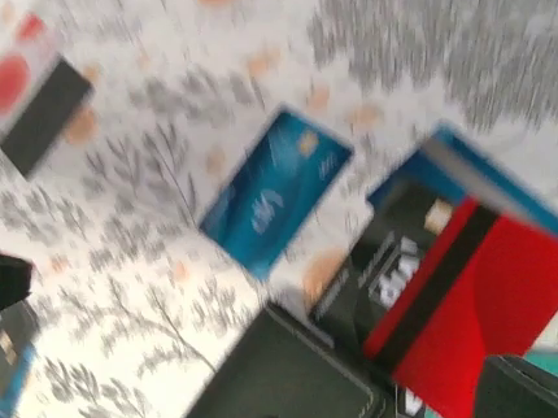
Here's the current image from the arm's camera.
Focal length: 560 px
1. What is the depth value of the red credit card located at (x=500, y=273)? I need it in mm.
238
2. How long is the red credit card located at (x=500, y=273) from one end to the other? I need it in mm.
87
